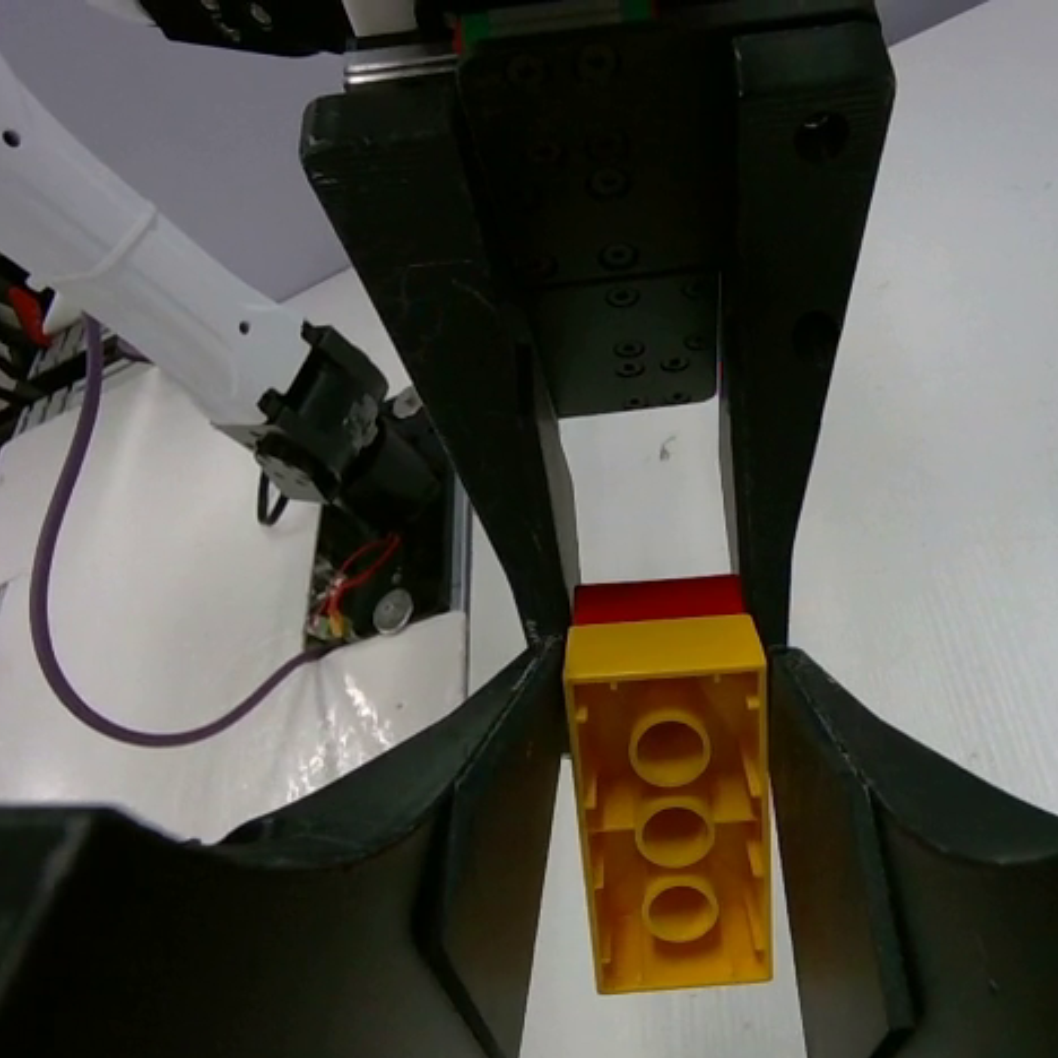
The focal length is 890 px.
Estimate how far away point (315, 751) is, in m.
0.54
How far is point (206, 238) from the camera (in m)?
0.75
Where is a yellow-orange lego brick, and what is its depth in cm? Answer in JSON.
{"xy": [665, 695], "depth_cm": 14.2}
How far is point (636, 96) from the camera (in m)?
0.13
